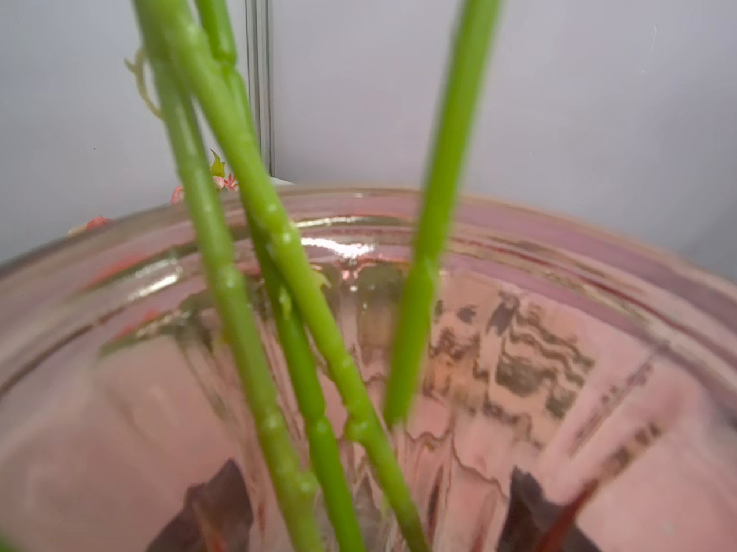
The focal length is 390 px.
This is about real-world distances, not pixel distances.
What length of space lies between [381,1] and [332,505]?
697mm

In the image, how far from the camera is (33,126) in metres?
0.422

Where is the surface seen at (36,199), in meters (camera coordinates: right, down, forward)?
(-0.373, -0.081, 0.444)

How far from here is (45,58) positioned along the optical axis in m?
0.414

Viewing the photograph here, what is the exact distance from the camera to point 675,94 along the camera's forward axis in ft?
1.647

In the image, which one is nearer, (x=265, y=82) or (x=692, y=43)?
(x=692, y=43)

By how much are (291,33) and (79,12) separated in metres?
0.354

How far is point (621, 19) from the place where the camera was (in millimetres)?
494

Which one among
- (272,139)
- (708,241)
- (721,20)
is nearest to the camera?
(721,20)

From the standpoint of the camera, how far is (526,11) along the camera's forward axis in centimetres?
53.6

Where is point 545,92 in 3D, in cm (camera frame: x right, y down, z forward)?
(26.4, -25.7, 56.4)

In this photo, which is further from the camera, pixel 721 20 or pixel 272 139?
pixel 272 139

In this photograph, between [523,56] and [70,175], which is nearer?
[70,175]

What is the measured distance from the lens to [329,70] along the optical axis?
0.700m

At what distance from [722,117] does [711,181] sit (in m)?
0.079

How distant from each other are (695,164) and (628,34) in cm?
19.1

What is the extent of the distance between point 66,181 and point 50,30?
0.488ft

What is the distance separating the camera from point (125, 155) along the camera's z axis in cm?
52.6

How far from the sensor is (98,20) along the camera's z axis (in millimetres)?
450

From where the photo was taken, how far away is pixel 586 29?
20.24 inches

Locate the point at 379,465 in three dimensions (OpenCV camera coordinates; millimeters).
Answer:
(3, 49, 108)

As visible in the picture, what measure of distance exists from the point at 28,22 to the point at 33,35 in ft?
0.037

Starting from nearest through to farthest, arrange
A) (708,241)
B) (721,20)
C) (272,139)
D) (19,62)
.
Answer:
(19,62) → (721,20) → (708,241) → (272,139)
